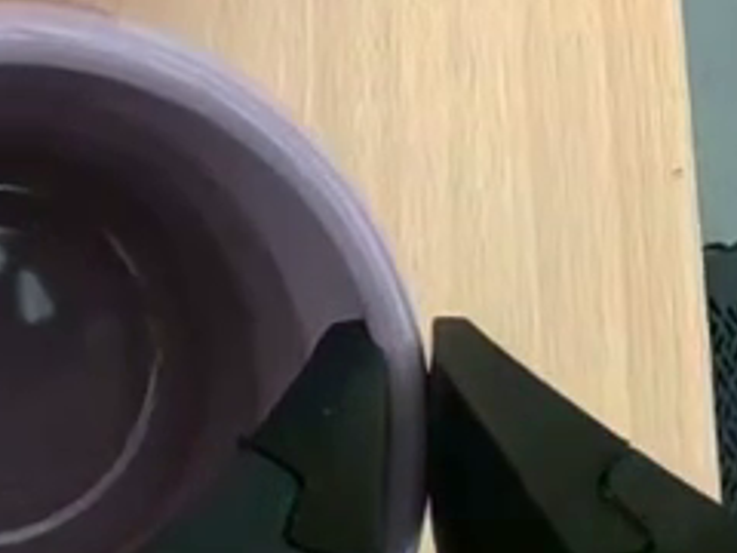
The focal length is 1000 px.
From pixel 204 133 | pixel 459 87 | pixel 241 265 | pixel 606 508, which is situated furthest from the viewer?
pixel 459 87

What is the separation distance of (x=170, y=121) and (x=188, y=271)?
0.117 feet

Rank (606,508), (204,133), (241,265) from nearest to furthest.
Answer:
(606,508), (204,133), (241,265)

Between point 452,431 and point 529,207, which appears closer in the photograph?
point 452,431

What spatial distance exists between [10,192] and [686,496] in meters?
0.10

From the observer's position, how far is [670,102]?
9.46 inches

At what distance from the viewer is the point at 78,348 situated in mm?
138

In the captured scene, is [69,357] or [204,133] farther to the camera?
[69,357]

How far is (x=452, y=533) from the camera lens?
0.288 ft

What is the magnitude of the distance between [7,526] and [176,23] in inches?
4.22

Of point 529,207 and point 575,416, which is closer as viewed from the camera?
point 575,416

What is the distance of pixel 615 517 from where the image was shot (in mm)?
66

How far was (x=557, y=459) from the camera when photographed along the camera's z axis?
0.07 m

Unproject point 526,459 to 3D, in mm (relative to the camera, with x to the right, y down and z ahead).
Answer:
(11, 13, 74)

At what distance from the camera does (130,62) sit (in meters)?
0.09

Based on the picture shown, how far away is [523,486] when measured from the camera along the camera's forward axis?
70 millimetres

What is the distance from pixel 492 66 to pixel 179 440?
0.12 m

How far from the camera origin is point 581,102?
0.762 feet

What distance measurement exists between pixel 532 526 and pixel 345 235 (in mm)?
38

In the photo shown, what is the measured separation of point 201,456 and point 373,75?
10.6cm

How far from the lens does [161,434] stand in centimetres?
14.0

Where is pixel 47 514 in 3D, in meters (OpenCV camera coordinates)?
(-0.044, 0.032, 0.137)

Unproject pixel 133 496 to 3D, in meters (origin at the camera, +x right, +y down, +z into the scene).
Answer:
(-0.033, 0.030, 0.138)
